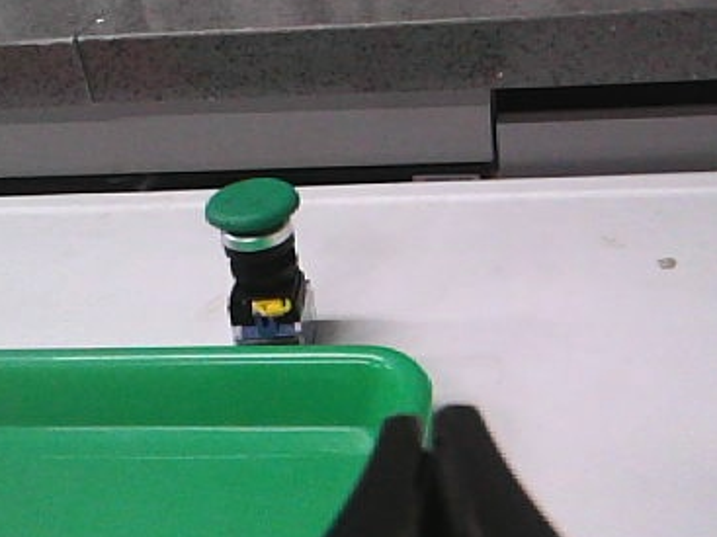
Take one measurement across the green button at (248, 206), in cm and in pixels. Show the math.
Real span: about 3.6 cm
Edges: (208, 206), (297, 206)
Apparent span = 297 - 208 = 89 px
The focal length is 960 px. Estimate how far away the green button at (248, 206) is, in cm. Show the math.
Distance from the camera = focal length * real span / apparent span = 960 * 3.6 / 89 = 38.8 cm
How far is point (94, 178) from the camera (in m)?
0.591
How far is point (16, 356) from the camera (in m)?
0.399
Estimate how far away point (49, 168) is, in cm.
58.5
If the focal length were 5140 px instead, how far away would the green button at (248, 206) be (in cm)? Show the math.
Distance from the camera = focal length * real span / apparent span = 5140 * 3.6 / 89 = 207.9 cm
